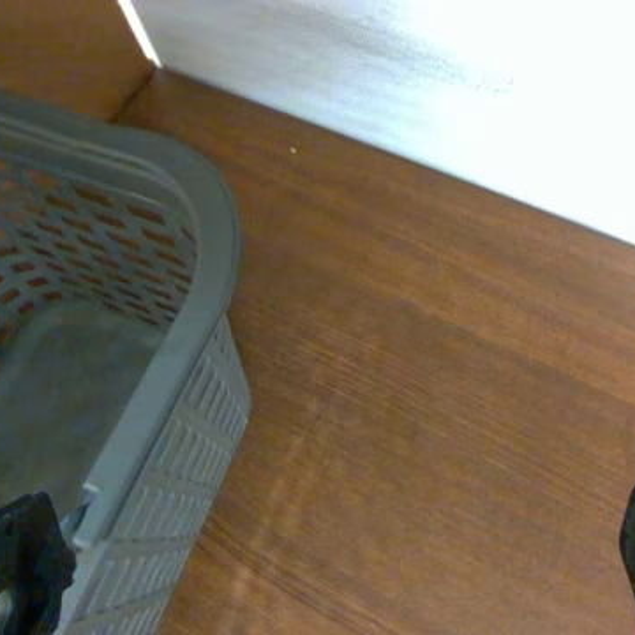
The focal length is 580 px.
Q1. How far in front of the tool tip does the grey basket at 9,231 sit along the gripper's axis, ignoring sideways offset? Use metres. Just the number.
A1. 0.343

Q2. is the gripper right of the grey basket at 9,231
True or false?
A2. True.

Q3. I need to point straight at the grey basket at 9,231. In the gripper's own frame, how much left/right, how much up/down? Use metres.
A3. left: 0.255 and down: 0.058

